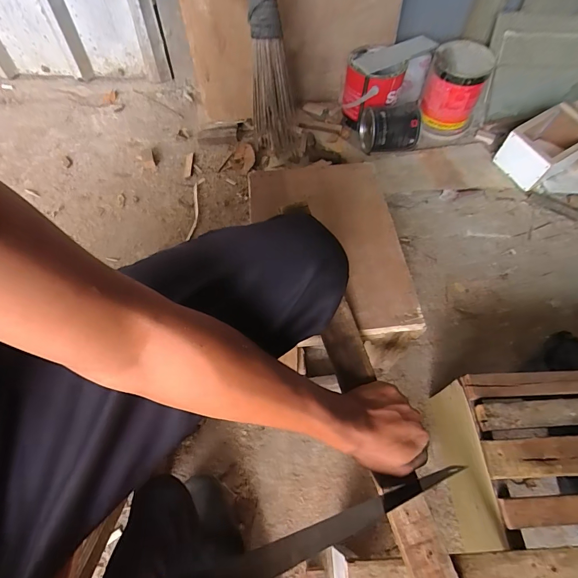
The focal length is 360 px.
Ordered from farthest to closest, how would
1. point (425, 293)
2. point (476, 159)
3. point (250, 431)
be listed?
1. point (476, 159)
2. point (425, 293)
3. point (250, 431)

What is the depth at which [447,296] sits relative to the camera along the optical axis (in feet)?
2.496

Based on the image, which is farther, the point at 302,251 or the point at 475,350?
the point at 475,350

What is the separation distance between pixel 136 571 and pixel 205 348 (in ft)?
1.083

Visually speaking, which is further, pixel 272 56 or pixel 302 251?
pixel 272 56

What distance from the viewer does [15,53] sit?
1124 millimetres

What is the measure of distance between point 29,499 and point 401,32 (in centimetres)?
133.0

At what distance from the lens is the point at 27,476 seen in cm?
31.3

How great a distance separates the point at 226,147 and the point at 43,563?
96.1cm

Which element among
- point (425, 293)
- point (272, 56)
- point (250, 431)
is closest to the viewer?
point (250, 431)

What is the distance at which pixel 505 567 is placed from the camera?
15.49 inches

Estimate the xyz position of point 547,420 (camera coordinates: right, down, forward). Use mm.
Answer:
(337, 172, 473)

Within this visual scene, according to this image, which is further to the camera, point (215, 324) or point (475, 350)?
point (475, 350)

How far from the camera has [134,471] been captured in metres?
0.347

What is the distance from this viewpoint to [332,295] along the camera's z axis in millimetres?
359

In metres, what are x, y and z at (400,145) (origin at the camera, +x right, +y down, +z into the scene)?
(0.290, -0.374, 0.943)

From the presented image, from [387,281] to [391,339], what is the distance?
0.273ft

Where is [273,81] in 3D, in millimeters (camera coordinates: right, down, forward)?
(-39, -526, 921)

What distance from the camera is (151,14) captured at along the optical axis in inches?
42.16

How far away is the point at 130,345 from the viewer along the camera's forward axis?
0.234 m

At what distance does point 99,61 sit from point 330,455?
4.270 feet

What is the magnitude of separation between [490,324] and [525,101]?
27.59 inches

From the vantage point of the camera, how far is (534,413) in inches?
18.68
